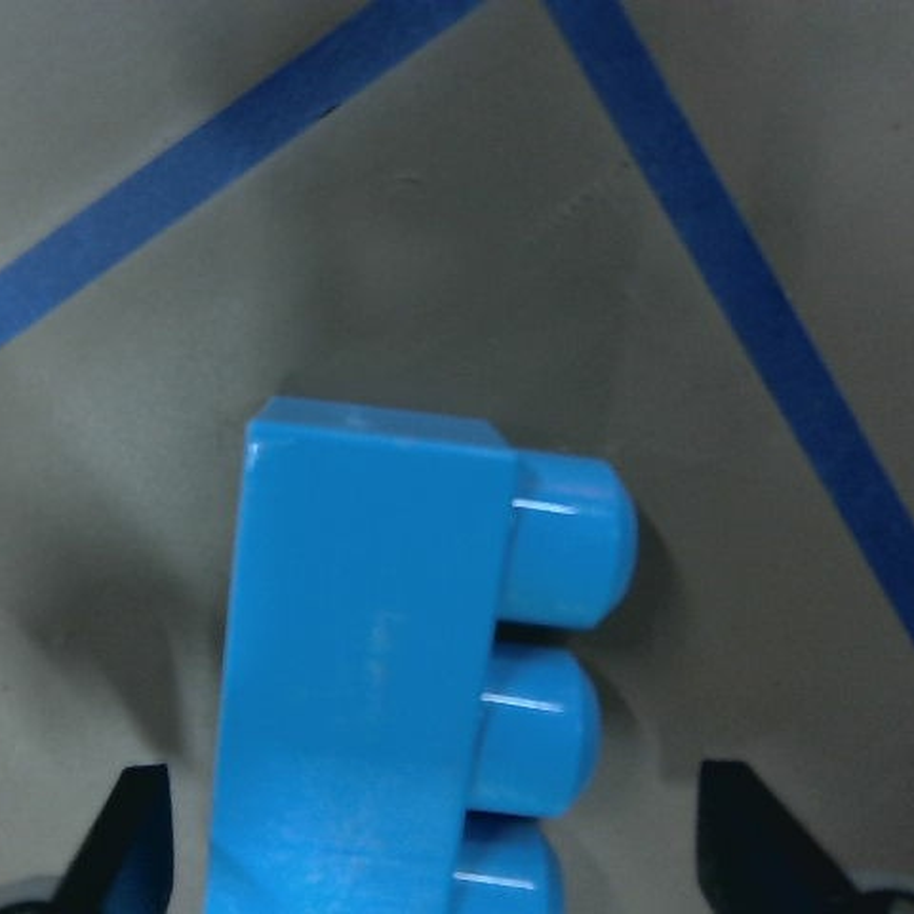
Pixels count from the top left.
lateral move to align with the blue block at (397, 532)	Left 1 cm
